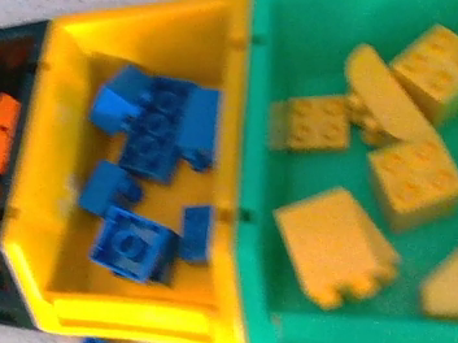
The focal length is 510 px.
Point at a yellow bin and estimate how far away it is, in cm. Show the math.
Location: (186, 38)
Opposite edges: (122, 338), (126, 8)
Apparent size = √((126 − 122)² + (338 − 8)²) = 330 px
Actual size ≈ 18.1 cm
Distance from the camera = focal length × actual size / apparent size = 510 × 18.1 / 330 = 28.0 cm
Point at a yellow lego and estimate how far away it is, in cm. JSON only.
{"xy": [443, 69], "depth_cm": 24.2}
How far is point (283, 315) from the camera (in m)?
0.229
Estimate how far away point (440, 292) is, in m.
0.221
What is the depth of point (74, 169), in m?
0.305
